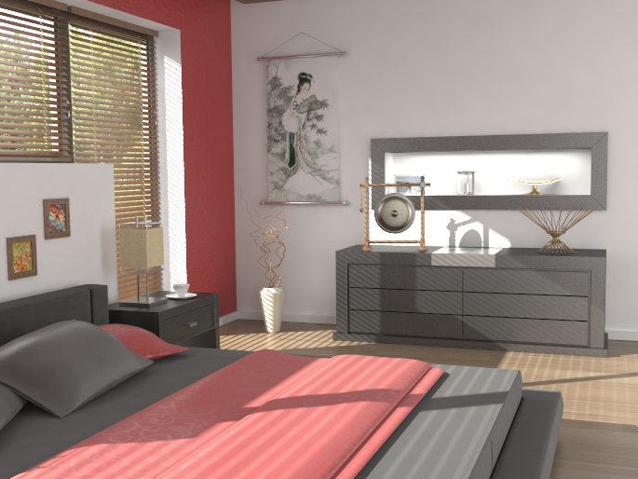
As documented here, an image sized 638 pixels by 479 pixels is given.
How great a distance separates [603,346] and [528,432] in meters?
2.24

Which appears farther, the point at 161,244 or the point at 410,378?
the point at 161,244

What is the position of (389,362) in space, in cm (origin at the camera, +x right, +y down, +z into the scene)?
(29, 50, 339)

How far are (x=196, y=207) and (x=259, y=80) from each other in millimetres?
1148

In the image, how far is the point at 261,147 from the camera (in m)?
6.27

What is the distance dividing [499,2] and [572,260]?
1842mm

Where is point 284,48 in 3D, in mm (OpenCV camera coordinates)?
(-257, -1418, 6149)

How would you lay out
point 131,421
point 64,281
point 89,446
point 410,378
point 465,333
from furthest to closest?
point 465,333 > point 64,281 > point 410,378 > point 131,421 > point 89,446

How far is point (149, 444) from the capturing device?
8.03 feet

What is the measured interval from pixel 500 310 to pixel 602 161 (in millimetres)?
1217

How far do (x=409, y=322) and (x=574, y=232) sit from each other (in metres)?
1.27

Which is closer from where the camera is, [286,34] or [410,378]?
[410,378]

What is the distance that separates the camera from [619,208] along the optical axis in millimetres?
5468

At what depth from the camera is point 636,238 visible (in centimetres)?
545

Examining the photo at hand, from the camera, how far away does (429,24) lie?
578cm

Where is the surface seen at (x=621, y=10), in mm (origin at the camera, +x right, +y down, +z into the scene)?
(1944, -1469, 5368)

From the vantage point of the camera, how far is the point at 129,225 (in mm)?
5313

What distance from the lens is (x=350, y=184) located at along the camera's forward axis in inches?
239

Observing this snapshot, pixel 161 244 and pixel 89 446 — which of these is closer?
pixel 89 446

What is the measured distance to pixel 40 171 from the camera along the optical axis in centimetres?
404

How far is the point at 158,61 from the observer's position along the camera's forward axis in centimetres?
561

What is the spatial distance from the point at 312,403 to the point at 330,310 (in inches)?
134

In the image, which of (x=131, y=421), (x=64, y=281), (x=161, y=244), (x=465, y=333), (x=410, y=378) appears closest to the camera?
(x=131, y=421)
